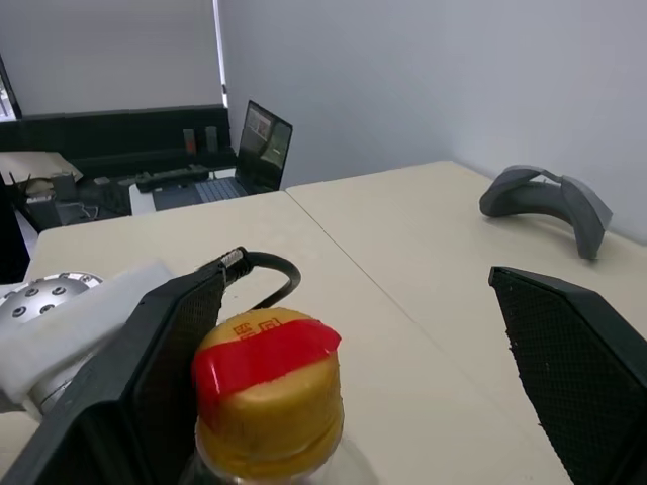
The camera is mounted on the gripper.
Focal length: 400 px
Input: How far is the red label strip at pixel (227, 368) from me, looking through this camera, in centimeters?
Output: 7.2 centimeters
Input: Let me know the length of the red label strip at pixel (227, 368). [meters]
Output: 0.029 meters
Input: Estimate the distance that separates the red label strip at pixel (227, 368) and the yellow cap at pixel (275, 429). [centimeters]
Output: 1.4 centimeters
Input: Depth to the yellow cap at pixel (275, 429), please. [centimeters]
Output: 7.1 centimeters
